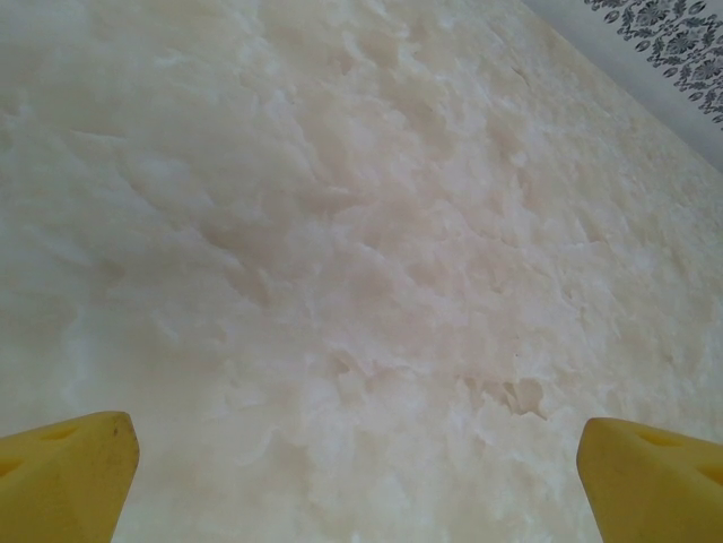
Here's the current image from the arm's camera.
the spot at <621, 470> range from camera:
81 mm
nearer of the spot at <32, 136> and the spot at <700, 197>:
the spot at <32, 136>
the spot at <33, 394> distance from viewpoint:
171 mm
